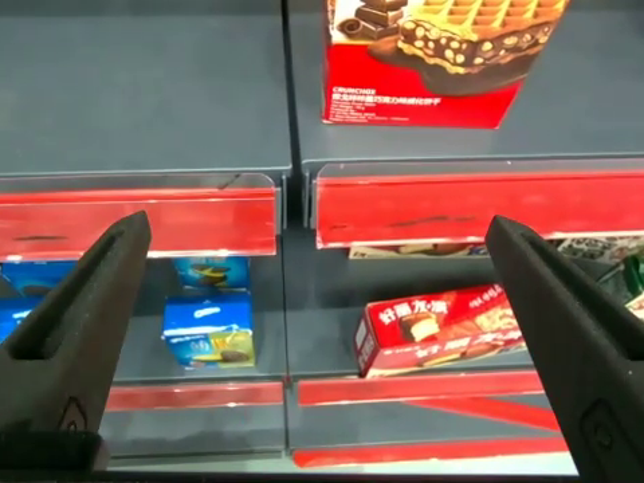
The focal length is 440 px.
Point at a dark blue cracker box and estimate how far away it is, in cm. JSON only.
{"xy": [207, 333], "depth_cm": 47.7}
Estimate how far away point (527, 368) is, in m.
0.577
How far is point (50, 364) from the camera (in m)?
0.074
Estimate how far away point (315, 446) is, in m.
0.859
